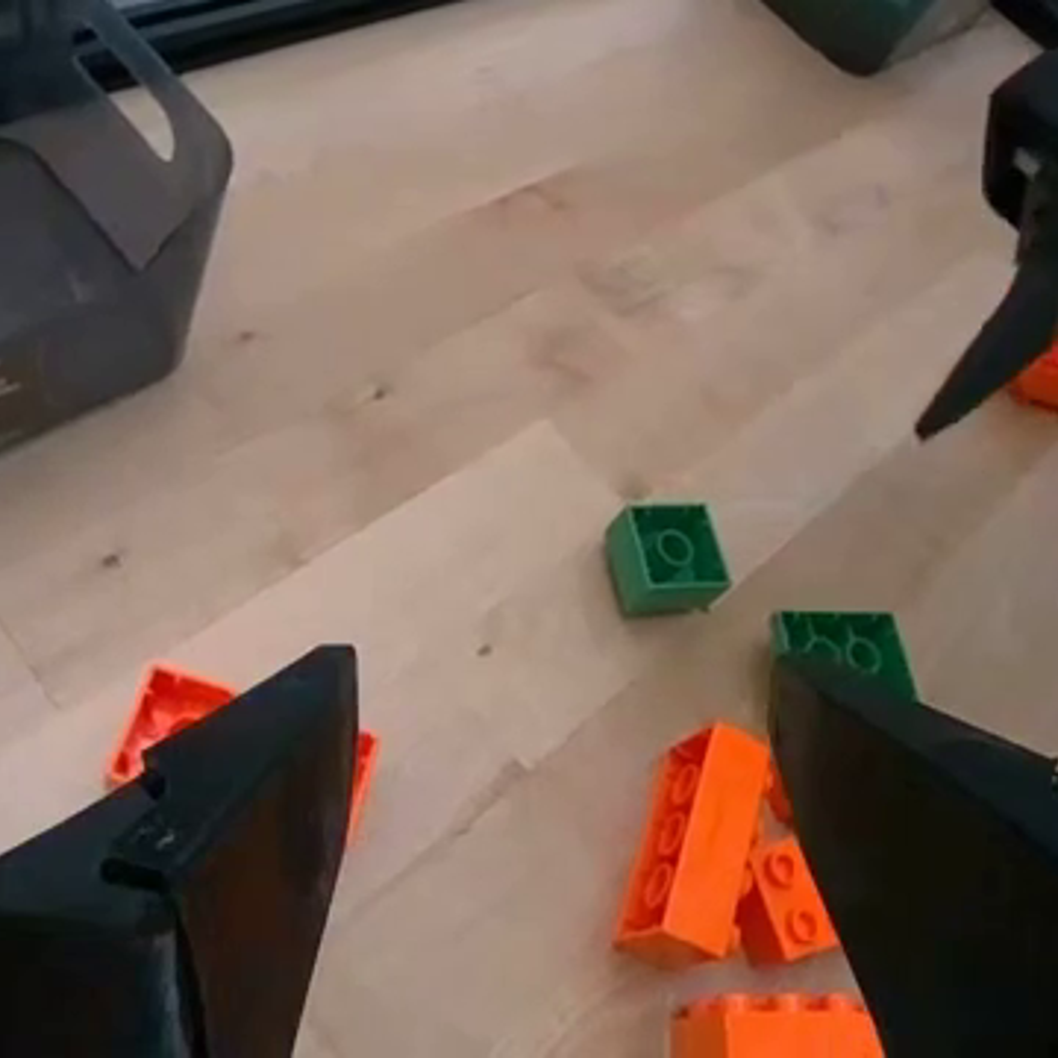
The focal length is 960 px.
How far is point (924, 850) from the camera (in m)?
0.075
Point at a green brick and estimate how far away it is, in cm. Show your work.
Position in the image: (662, 545)
Edge pixels: (608, 566), (722, 549)
Size in the image = sqrt((722 - 608)^2 + (566 - 549)^2) = 115 px
Physical size ≈ 4.0 cm
Depth = focal length * physical size / size in the image = 960 * 4.0 / 115 = 33.4 cm
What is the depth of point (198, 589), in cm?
29.2
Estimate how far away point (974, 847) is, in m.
0.069
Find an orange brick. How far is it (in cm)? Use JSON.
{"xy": [789, 930], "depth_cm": 27.1}
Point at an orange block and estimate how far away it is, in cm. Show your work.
Position in the image: (715, 768)
Edge pixels: (666, 964), (729, 728)
Size in the image = sqrt((729 - 666)^2 + (964 - 728)^2) = 244 px
Physical size ≈ 6.9 cm
Depth = focal length * physical size / size in the image = 960 * 6.9 / 244 = 27.1 cm
